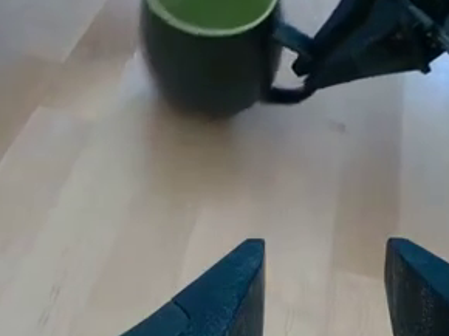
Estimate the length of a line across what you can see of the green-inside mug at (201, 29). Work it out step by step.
Real span ≈ 8.9 cm
Edges: (141, 32), (277, 27)
Span in the image = √((277 − 141)² + (32 − 27)²) = 136 px
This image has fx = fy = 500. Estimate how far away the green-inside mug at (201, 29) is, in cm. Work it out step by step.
Depth = focal length × real span ÷ span in the image = 500 × 8.9 ÷ 136 = 32.7 cm
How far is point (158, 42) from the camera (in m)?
0.324
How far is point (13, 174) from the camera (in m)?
0.337
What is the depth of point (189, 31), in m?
0.305
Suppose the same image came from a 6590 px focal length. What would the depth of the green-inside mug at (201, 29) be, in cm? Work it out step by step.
Depth = focal length × real span ÷ span in the image = 6590 × 8.9 ÷ 136 = 431.3 cm
